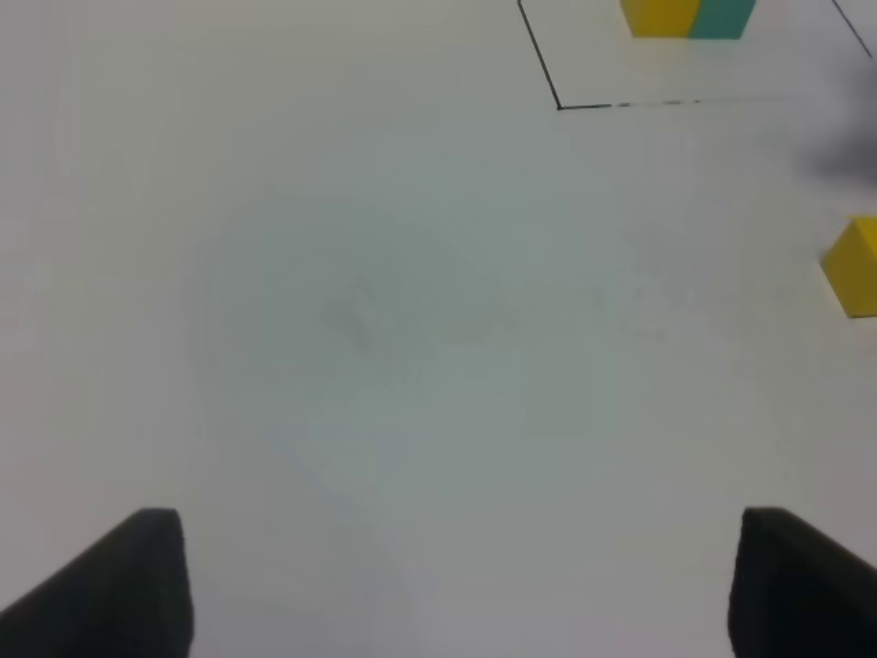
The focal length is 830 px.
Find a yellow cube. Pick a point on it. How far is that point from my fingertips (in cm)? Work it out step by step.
Where the fingertips would meet: pixel (468, 536), depth ~ 12.4 cm
Yellow cube: pixel (855, 265), depth ~ 43.1 cm
Forward = object depth - fingertip depth = 43.1 - 12.4 = 30.7 cm
Right of the fingertips ~ 20.7 cm
Down from the fingertips ~ -6.6 cm
Straight-line distance = sqrt(forward**2 + right**2 + down**2) = sqrt(30.7**2 + 20.7**2 + (-6.6)**2) = 37.6 cm
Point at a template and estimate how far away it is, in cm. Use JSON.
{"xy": [562, 102], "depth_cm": 51.4}
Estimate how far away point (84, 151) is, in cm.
45.2
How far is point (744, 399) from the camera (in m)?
0.408
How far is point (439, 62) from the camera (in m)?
0.523
